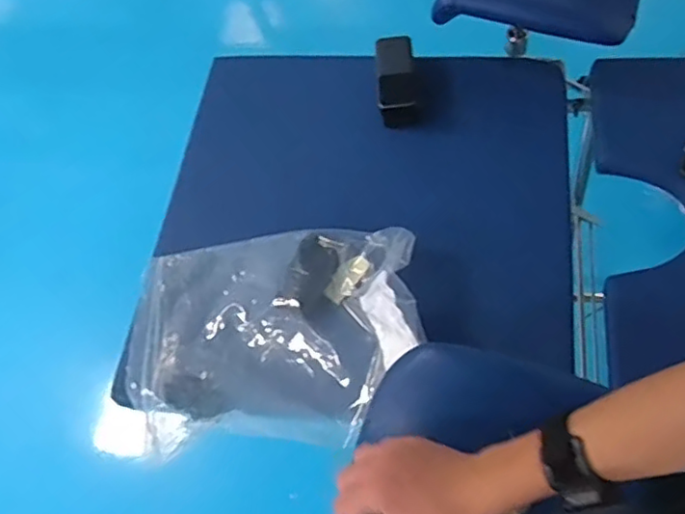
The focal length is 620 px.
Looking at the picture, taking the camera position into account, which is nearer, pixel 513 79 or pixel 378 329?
pixel 378 329

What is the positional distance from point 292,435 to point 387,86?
48.0 centimetres

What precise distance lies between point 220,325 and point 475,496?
0.404 m

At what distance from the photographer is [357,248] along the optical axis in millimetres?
794

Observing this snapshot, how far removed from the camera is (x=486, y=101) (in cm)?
86.5

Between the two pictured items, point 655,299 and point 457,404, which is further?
point 655,299

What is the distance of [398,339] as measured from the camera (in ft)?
2.307

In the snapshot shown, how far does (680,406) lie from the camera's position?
38.7 cm

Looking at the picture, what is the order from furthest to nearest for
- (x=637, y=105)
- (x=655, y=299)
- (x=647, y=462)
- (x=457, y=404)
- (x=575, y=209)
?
(x=575, y=209)
(x=637, y=105)
(x=655, y=299)
(x=457, y=404)
(x=647, y=462)

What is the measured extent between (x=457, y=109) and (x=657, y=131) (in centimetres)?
28.0

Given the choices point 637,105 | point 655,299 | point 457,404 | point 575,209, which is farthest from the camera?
point 575,209

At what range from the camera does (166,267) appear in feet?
2.768

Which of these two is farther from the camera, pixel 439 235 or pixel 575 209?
pixel 575 209

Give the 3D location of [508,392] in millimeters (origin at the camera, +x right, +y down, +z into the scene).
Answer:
(159, 130, 580)

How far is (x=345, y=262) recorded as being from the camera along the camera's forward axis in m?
0.789

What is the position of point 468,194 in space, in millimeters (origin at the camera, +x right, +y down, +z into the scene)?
(178, -88, 857)

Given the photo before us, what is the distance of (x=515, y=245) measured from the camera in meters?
0.815

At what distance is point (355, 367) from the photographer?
2.429 ft

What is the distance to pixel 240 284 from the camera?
81.2 centimetres

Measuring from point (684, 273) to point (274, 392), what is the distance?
514mm

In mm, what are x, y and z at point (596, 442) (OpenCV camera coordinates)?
(183, 133, 427)

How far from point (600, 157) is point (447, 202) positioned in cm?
22.3

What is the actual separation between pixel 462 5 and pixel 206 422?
613 mm
